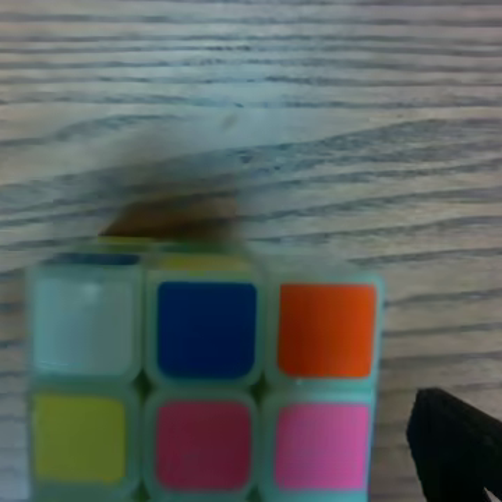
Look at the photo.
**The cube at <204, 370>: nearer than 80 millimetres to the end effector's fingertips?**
yes

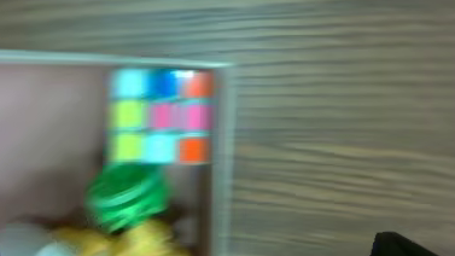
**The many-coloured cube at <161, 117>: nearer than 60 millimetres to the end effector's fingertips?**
no

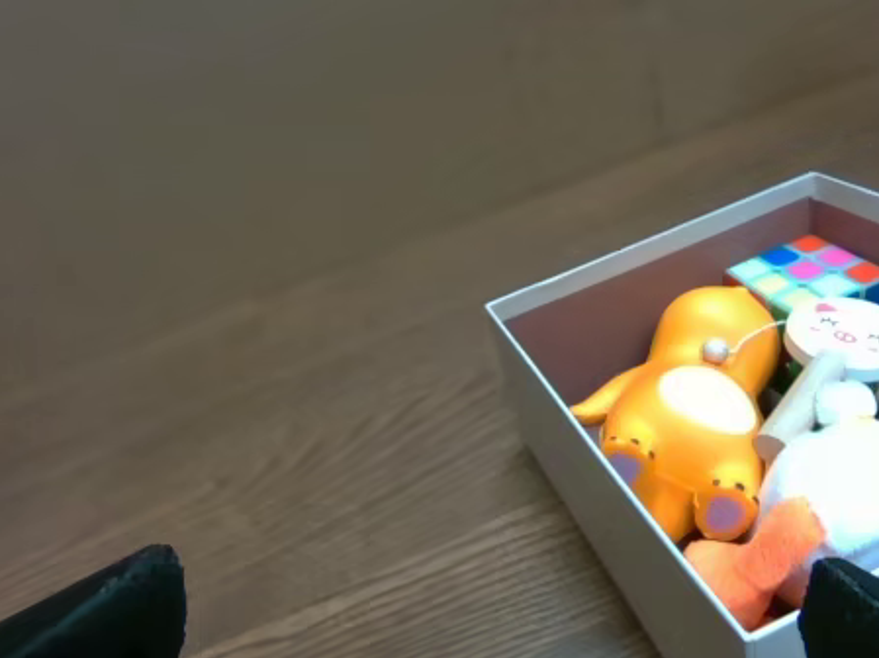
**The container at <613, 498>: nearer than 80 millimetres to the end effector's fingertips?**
no

